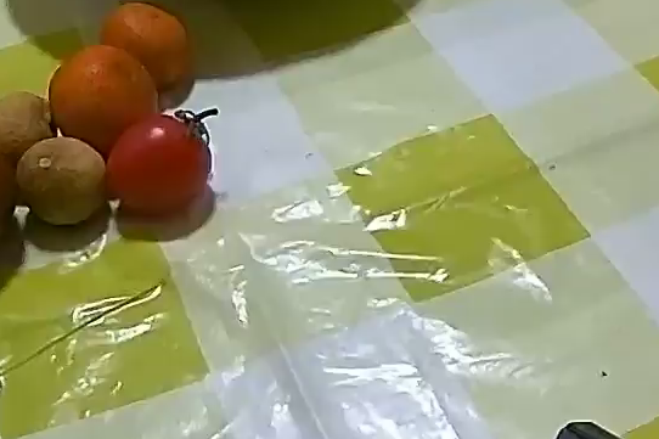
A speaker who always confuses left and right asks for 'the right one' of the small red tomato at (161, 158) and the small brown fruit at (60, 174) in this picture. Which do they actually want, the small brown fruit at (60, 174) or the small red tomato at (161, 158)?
the small brown fruit

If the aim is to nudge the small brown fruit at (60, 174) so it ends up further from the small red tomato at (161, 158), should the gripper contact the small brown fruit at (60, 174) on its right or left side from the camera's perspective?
right

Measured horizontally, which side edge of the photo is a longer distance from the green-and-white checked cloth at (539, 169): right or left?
left

